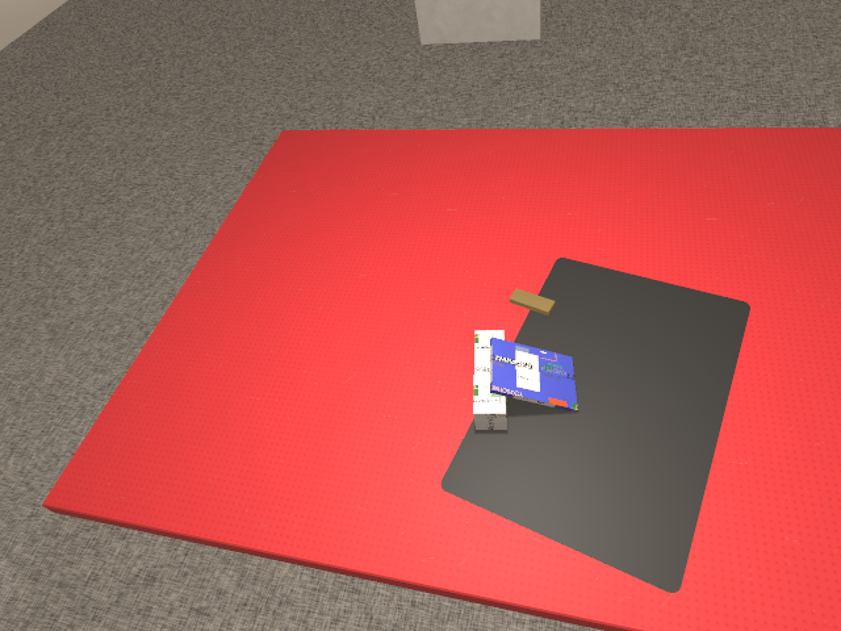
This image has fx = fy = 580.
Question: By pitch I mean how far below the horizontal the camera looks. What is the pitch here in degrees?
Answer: 49 degrees.

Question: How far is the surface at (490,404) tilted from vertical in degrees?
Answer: 90 degrees.

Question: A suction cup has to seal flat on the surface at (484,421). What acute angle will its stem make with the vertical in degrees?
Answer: 90 degrees.

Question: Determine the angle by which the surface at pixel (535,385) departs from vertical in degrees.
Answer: 64 degrees.

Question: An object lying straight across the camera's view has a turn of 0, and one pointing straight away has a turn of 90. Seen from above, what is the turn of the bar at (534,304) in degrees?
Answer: 32 degrees.

